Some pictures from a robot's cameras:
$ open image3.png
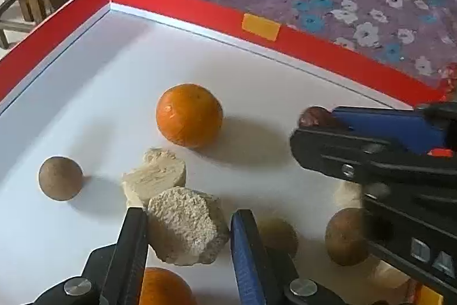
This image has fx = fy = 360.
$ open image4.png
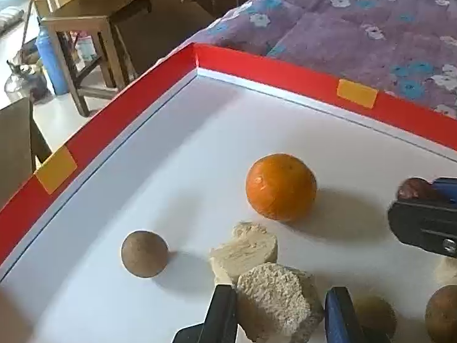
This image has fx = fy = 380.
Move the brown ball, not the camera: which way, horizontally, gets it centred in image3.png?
right

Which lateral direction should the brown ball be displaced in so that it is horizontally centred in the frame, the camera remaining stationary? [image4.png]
right

